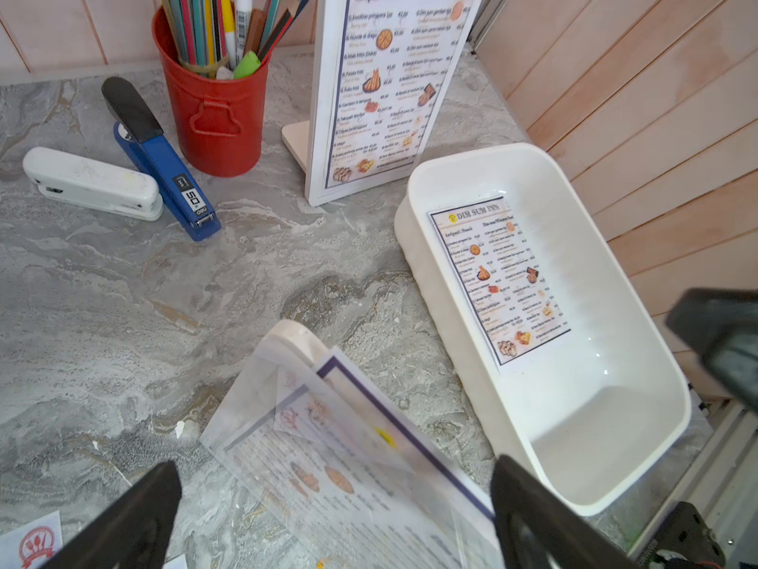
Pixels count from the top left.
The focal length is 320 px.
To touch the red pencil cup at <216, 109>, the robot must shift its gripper four inches left, four inches up and ten inches forward.
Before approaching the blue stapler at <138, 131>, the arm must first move seven inches left and three inches up.
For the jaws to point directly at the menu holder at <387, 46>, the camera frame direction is up.
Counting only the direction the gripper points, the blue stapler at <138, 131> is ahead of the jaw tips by ten inches.
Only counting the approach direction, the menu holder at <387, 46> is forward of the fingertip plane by ten inches.
